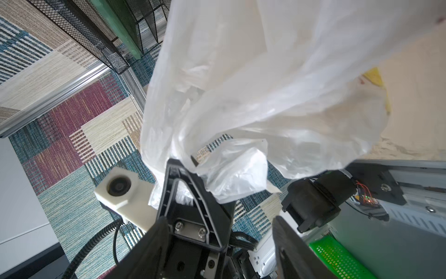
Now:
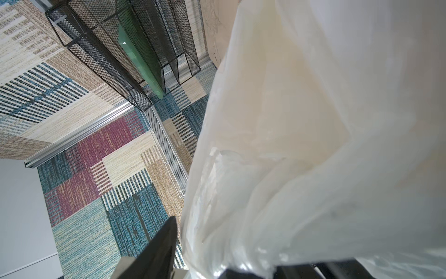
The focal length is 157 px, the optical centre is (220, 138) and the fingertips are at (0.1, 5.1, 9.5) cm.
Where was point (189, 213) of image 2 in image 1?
[149, 132]
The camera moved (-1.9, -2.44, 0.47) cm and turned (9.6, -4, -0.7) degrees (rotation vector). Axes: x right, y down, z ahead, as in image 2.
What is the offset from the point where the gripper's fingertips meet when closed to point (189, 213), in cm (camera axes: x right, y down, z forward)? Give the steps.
Same point in image 1: (149, 132)
Lens distortion: small, but non-square pixels can throw off triangulation
Estimated depth ≈ 9.2 cm
Right of the camera ≈ -1.8 cm
Down from the camera ≈ 4.1 cm
Offset = (right, down, depth) - fingertips = (-1.8, 4.1, 9.2) - (0.1, 5.1, 9.5) = (-1.9, -1.0, -0.3) cm
Would closing now pinch that exact spot? yes
